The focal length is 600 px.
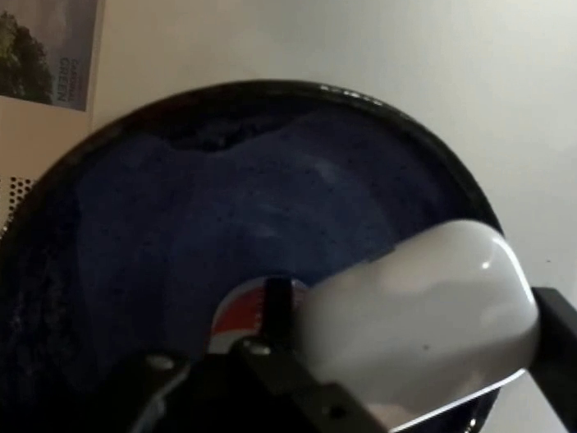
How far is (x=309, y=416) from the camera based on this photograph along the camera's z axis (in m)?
0.092

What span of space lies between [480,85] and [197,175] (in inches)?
5.04

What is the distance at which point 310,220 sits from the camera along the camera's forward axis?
0.237 meters

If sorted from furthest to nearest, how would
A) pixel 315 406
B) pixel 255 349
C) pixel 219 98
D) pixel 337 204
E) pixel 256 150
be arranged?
pixel 337 204 → pixel 256 150 → pixel 219 98 → pixel 255 349 → pixel 315 406

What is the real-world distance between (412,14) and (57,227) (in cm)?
15.5

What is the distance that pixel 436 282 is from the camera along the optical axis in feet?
0.501

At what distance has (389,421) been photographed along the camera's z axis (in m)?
0.155

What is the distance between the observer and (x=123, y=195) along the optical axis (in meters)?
0.203

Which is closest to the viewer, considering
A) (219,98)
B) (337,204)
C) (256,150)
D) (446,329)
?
(446,329)

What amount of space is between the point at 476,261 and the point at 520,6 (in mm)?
145

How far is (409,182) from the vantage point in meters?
0.222

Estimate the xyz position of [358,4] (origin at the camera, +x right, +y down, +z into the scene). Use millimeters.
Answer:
(27, -82, 236)

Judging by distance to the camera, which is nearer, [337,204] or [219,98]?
[219,98]

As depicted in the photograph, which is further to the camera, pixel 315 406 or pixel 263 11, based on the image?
pixel 263 11

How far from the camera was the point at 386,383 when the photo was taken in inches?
5.94

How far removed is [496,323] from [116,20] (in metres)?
0.165

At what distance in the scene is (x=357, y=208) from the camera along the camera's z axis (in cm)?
23.3

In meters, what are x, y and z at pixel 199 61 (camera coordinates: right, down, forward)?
(-0.033, -0.058, 0.230)

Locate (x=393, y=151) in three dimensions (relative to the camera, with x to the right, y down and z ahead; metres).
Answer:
(0.037, -0.023, 0.214)

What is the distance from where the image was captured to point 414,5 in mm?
240

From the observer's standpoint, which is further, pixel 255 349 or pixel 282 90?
pixel 282 90

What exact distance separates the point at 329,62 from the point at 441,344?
13.2 cm

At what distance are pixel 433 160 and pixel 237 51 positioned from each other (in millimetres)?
85
